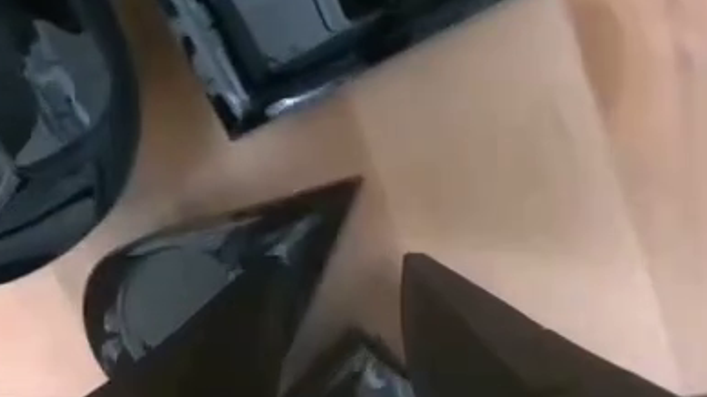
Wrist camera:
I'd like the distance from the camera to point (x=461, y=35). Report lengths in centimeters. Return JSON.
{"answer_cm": 11.1}
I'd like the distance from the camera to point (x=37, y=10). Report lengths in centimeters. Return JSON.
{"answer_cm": 10.2}
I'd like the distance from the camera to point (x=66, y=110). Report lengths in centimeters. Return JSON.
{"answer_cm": 10.8}
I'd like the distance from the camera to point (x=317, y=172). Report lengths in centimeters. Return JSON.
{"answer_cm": 12.7}
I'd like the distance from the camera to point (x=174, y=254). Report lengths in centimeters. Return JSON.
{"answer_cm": 12.9}
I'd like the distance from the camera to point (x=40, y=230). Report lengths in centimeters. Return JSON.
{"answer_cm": 11.8}
